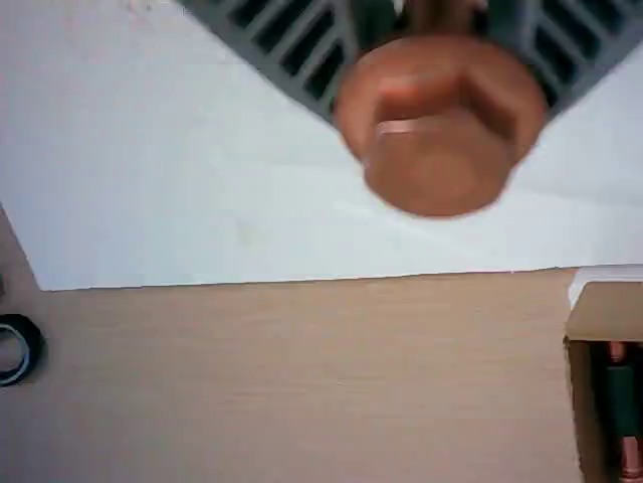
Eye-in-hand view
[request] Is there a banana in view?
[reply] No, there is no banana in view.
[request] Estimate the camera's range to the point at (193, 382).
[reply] approximately 29.5 centimetres
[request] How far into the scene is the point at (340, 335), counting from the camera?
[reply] approximately 28.7 centimetres
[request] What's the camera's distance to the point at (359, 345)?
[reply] approximately 28.7 centimetres
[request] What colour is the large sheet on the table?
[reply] The large sheet is white.
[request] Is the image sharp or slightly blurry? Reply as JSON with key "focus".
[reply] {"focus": "slightly blurry"}
